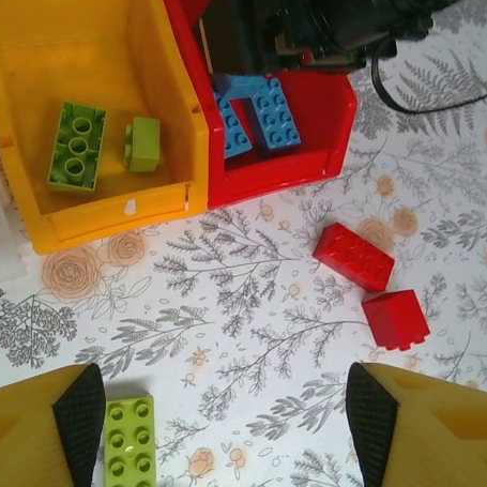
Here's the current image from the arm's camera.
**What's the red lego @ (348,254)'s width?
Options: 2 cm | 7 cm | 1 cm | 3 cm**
3 cm

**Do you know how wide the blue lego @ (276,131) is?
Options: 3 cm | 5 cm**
3 cm

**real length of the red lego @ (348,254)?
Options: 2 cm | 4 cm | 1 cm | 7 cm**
7 cm

